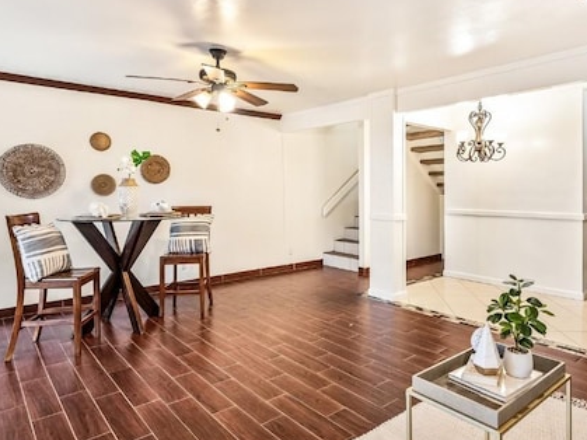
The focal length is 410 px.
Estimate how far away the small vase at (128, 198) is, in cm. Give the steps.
Edges: (128, 176), (124, 216)
Real size ≈ 37.5 cm
Size in the image = √((128 − 124)² + (216 − 176)²) = 40 px
Depth = focal length × real size ÷ size in the image = 410 × 37.5 ÷ 40 = 384.4 cm
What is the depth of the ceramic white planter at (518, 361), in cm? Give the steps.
Edges: (517, 348), (517, 378)
Real size ≈ 12.1 cm
Size in the image = 378 − 348 = 30 px
Depth = focal length × real size ÷ size in the image = 410 × 12.1 ÷ 30 = 165.4 cm
